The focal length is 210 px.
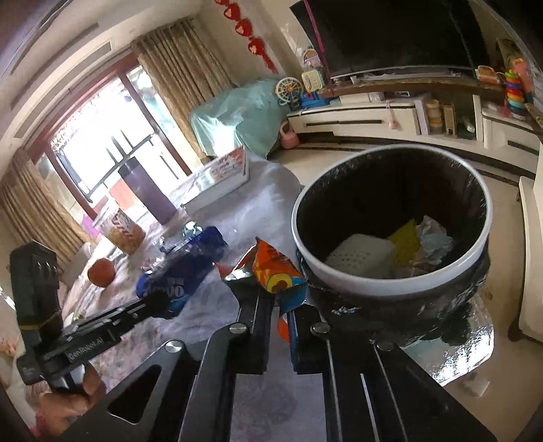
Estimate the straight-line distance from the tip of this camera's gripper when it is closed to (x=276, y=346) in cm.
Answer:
5.0

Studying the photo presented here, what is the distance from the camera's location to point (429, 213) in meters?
0.222

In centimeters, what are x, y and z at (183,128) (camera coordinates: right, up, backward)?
(-103.8, 118.9, -197.9)

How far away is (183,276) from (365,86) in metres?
1.328

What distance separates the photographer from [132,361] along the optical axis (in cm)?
19.6

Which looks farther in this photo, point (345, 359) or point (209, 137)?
point (209, 137)

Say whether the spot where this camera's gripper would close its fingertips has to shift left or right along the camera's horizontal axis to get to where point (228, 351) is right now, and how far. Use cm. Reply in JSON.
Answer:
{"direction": "left", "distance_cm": 1.8}

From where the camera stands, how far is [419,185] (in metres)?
0.214

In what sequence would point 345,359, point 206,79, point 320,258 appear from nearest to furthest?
point 345,359
point 320,258
point 206,79

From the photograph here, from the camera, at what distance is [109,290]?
1.299 feet

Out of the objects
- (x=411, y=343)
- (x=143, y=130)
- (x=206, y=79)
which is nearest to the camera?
(x=411, y=343)

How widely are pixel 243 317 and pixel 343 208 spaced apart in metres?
0.201

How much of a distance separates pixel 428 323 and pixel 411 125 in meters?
1.209

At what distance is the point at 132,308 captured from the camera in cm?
13.8

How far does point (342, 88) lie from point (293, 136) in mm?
681

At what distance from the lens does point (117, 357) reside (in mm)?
213

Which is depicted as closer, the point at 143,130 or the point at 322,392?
the point at 322,392

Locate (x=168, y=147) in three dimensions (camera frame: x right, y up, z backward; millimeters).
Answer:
(-1264, 1023, -2090)

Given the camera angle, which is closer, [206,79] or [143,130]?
[206,79]

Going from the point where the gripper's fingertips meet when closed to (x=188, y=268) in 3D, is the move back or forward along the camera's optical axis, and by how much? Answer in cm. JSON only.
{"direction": "forward", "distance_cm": 4.6}

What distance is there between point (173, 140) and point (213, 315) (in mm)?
2546

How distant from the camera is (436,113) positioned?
72.0 centimetres

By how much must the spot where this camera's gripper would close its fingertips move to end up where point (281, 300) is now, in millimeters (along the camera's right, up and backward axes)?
(2, 3, 25)

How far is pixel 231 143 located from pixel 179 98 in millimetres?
1029

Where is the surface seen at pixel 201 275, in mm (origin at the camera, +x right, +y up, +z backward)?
(-69, -39, -185)

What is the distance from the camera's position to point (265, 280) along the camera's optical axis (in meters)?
0.106

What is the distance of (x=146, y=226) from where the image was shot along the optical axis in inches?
22.29
